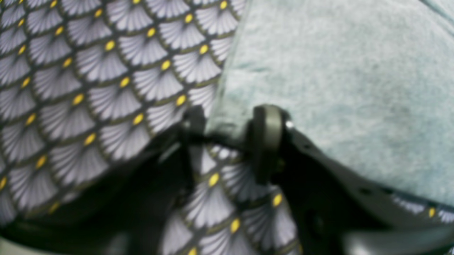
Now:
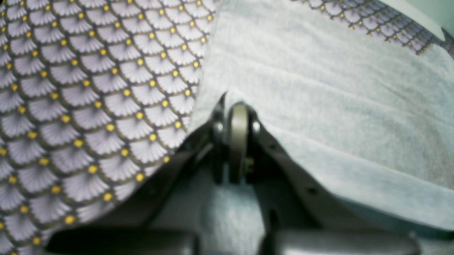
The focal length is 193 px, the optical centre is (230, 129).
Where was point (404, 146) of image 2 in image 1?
out of view
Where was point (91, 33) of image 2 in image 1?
out of view
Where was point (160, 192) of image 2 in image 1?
on the gripper
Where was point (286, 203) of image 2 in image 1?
on the gripper
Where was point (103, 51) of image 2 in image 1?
out of view
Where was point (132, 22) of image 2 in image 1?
out of view
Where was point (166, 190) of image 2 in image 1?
on the gripper
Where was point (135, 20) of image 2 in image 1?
out of view
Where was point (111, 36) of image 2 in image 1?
out of view
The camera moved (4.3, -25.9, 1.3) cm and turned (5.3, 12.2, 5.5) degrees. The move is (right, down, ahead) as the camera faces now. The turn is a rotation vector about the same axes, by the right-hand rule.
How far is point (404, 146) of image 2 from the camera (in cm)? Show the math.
In image 1: out of view, so can't triangulate
Depth ~ 27.5 cm
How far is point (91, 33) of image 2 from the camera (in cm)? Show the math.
In image 1: out of view, so can't triangulate
Depth ~ 21.5 cm
